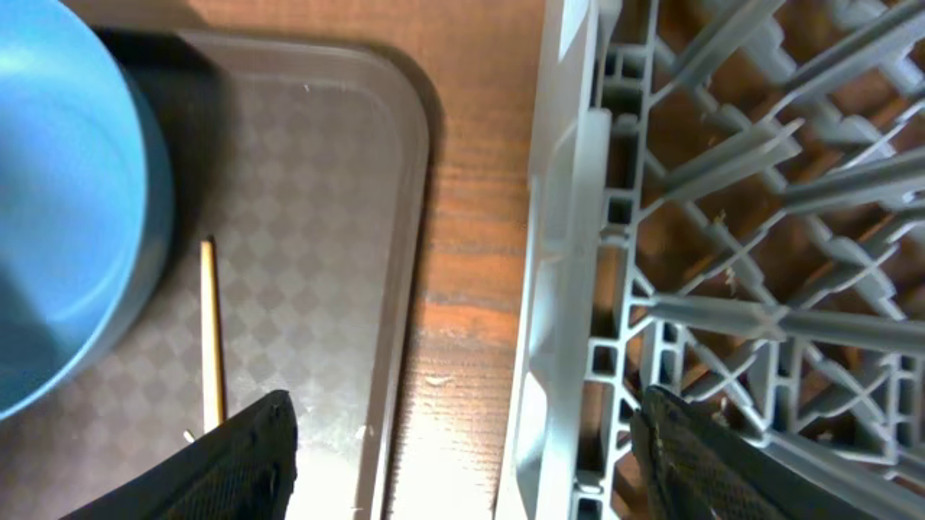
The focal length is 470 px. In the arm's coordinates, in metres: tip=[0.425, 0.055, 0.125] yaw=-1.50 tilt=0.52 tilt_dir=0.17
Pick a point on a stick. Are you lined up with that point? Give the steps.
Stick: at (213, 374)
Going straight down, the gripper lands at: (474, 355)
Gap right in the image ≈ -0.130 m
Gap up in the image ≈ -0.012 m
Image right, in the arm's axes = (cos(yaw), sin(yaw)) = (cos(-1.50), sin(-1.50)) = (0.071, -0.997)
Image up, in the arm's axes = (-sin(yaw), cos(yaw)) = (0.997, 0.071)
Move = gap right × image right + gap up × image up = -0.130 × (0.071, -0.997) + (-0.012) × (0.997, 0.071) = (-0.021, 0.129) m
New position = tip + move = (0.425, 0.055) + (-0.021, 0.129) = (0.404, 0.184) m
Length of the move = √((-0.021)² + 0.129²) = 0.131 m
Lined up (within 0.02 m)? 0.131 ≥ 0.02, so no
